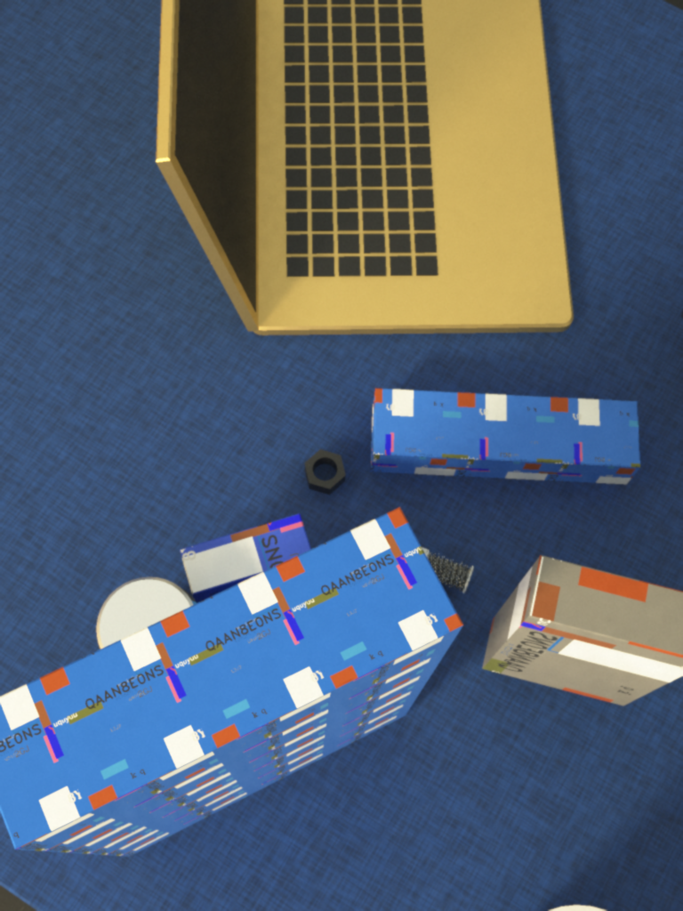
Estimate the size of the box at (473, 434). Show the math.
Physical size ~ 18.1 cm
Edges: (371, 429), (639, 443)
Size in the image = sqrt((639 - 371)**2 + (443 - 429)**2) = 268 px
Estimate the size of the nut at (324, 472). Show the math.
Physical size ~ 3.2 cm
Edges: (319, 449), (330, 493)
Size in the image = sqrt((330 - 319)**2 + (493 - 449)**2) = 45 px
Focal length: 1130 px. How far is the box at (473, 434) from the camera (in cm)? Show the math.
Depth = focal length * physical size / size in the image = 1130 * 18.1 / 268 = 76.3 cm
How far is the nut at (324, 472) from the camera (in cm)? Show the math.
Depth = focal length * physical size / size in the image = 1130 * 3.2 / 45 = 80.4 cm
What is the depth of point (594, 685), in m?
0.71
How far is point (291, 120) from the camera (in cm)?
87.4
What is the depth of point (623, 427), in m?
0.77
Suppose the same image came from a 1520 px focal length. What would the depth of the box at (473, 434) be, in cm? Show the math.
Depth = focal length * physical size / size in the image = 1520 * 18.1 / 268 = 102.7 cm
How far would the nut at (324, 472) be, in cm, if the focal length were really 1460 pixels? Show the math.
Depth = focal length * physical size / size in the image = 1460 * 3.2 / 45 = 103.8 cm
